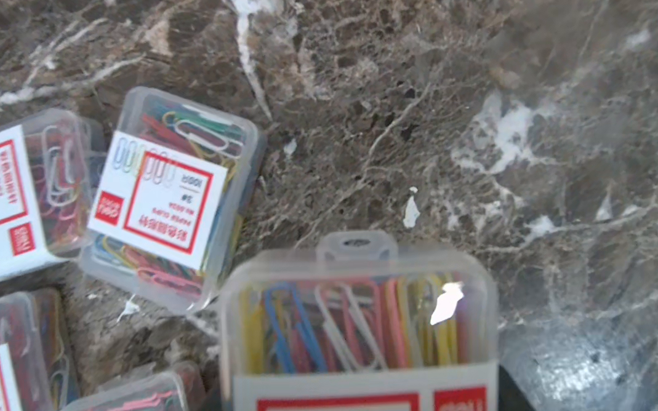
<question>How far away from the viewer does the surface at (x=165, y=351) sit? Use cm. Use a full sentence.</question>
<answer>From the viewpoint of this photo, the surface at (x=165, y=351) is 18.9 centimetres away.</answer>
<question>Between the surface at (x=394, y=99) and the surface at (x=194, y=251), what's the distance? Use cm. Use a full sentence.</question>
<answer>The straight-line distance between the surface at (x=394, y=99) and the surface at (x=194, y=251) is 9.1 centimetres.</answer>
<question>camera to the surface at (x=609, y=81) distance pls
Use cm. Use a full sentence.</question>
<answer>Measured from the camera, the surface at (x=609, y=81) is 14.1 centimetres away.</answer>
